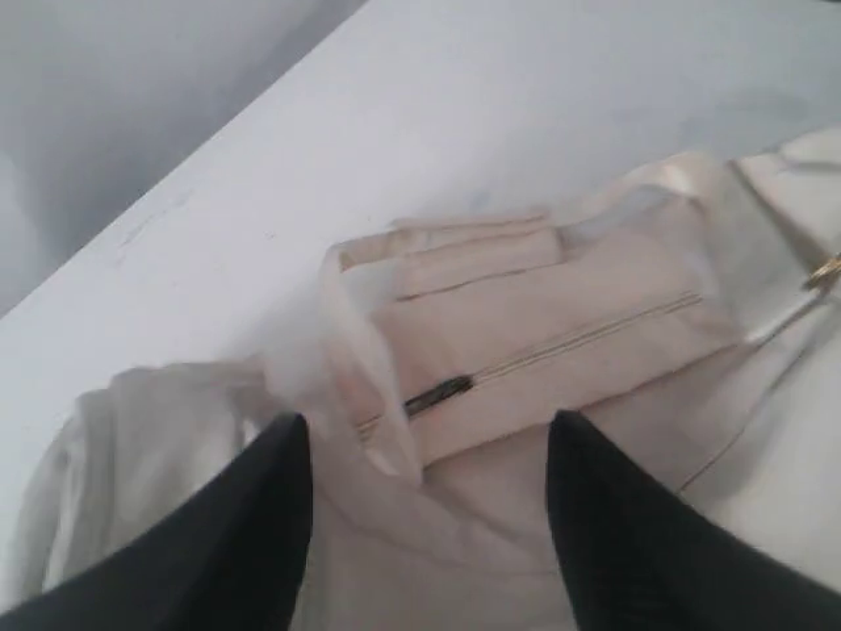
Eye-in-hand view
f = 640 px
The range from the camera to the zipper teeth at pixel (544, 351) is 38 centimeters.
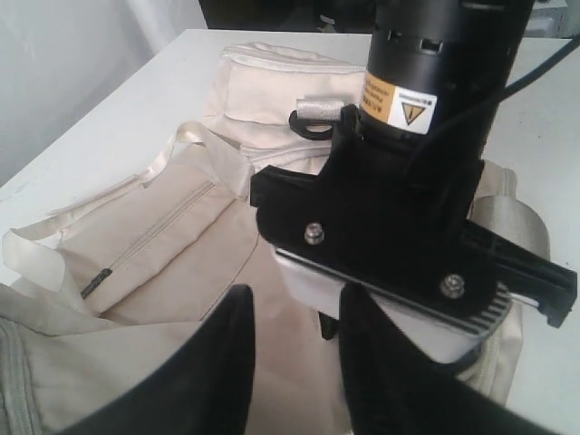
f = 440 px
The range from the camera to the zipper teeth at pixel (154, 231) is 48 centimeters.
